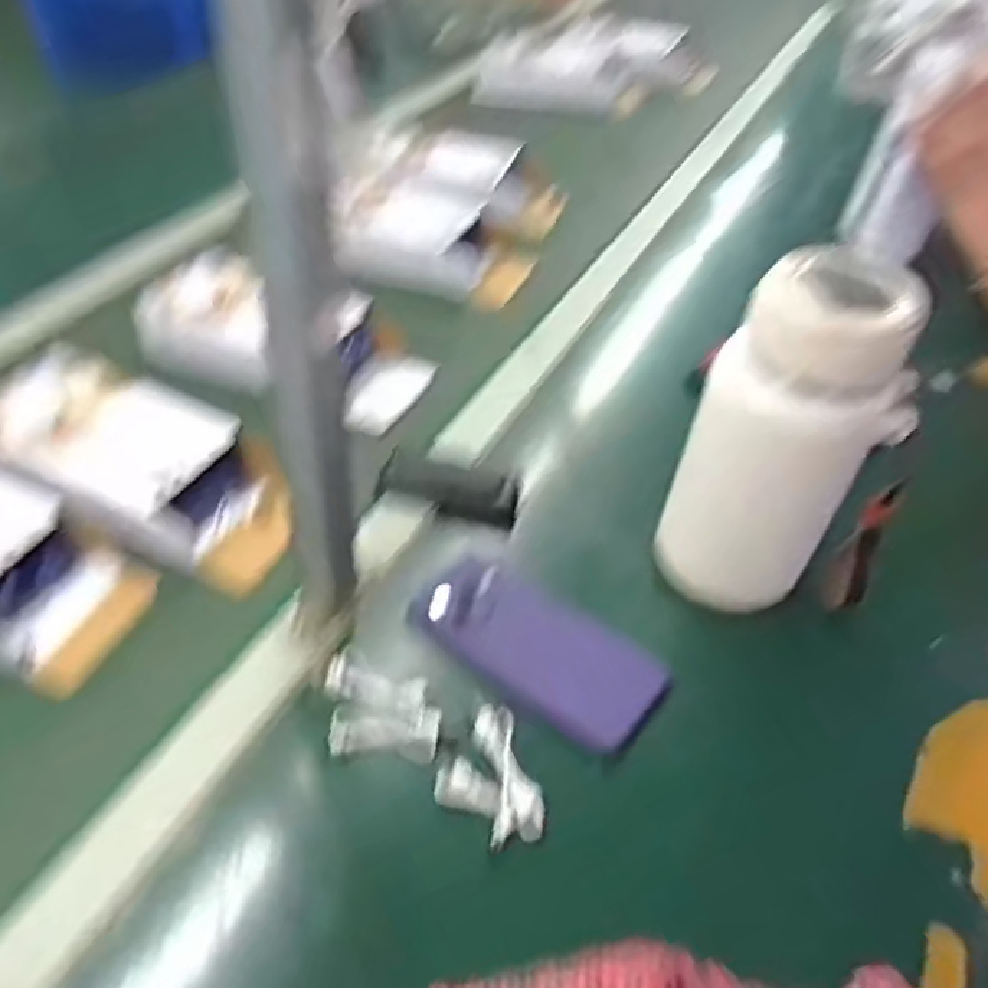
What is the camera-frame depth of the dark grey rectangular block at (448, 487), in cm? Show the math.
Edge pixels: (379, 471), (519, 505)
Physical size across the line of sight: about 10.9 cm
Apparent size = sqrt((519 - 379)^2 + (505 - 471)^2) = 144 px
Focal length: about 820 px
Depth = focal length * physical size / apparent size = 820 * 10.9 / 144 = 62.1 cm
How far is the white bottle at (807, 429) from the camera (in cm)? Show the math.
Edge pixels: (854, 251), (728, 613)
Physical size across the line of sight: about 23.8 cm
Apparent size = sqrt((854 - 728)^2 + (613 - 251)^2) = 383 px
Depth = focal length * physical size / apparent size = 820 * 23.8 / 383 = 51.0 cm
